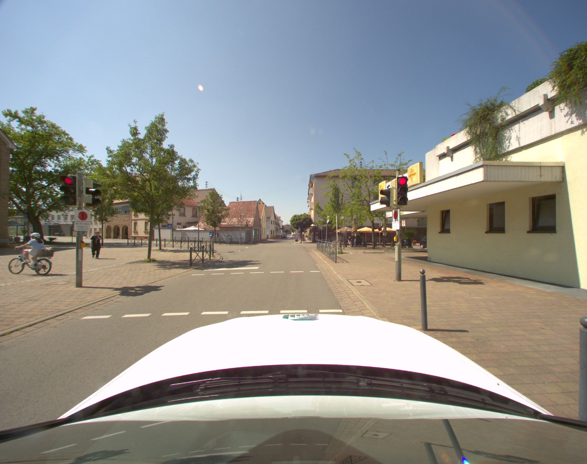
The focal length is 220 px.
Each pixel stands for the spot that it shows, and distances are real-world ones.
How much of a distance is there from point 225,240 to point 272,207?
28.7m

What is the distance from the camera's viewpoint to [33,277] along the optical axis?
25.2ft

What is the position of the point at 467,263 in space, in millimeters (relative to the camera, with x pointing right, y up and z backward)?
(6549, -1261, -8491)

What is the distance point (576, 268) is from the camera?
529cm

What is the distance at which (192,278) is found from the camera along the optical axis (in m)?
7.71

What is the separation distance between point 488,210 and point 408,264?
3.39 meters

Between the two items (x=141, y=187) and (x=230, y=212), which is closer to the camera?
(x=141, y=187)

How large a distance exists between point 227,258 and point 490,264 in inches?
543

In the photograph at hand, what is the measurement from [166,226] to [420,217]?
42974mm

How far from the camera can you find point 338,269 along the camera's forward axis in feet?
28.1

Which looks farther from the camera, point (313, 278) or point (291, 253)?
point (291, 253)

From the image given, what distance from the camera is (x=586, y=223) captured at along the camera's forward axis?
5123 mm

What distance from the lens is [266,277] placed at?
738 centimetres

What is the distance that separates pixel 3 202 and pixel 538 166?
37.7m

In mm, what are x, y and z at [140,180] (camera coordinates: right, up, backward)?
(-7975, 2546, -11167)

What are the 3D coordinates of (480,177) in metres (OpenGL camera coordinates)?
(4.64, 1.33, -5.56)

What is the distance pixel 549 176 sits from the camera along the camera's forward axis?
5606mm

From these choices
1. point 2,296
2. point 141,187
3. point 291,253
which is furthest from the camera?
point 291,253

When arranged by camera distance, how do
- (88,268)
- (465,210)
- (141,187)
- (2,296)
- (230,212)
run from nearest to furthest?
(2,296) < (465,210) < (88,268) < (141,187) < (230,212)

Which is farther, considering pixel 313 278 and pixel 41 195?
pixel 41 195

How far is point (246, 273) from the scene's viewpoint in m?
8.06

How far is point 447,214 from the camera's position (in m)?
9.84

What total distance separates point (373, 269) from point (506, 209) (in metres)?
4.55
